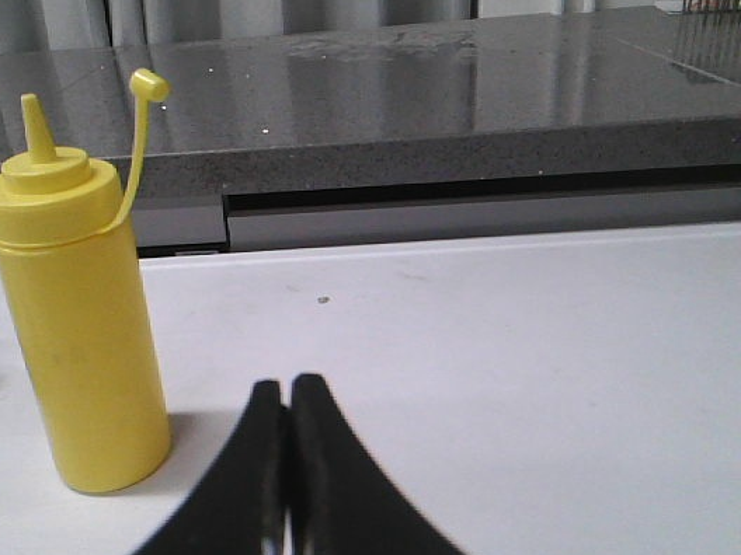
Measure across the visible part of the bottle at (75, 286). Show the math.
Real size ≈ 17.8 cm
Opposite edges: (74, 149), (77, 490)
Size in the image = sqrt((77 - 74)^2 + (490 - 149)^2) = 341 px
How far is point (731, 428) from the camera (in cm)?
36.8
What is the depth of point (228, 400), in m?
0.43
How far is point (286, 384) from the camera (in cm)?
43.3
